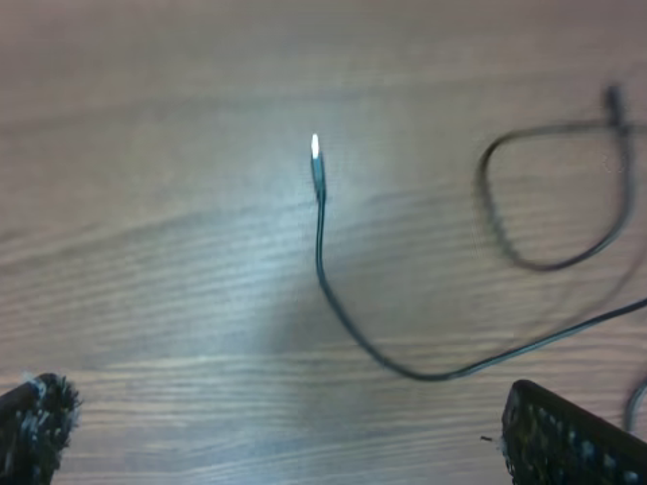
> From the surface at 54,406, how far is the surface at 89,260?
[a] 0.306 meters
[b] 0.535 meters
a
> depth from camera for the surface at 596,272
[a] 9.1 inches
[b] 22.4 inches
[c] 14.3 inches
c
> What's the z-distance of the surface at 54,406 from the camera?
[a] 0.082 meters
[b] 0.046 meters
a
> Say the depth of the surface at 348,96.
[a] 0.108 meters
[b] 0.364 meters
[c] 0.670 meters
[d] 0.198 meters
b
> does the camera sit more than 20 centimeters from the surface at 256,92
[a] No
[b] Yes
b
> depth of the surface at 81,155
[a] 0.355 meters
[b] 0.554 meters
a
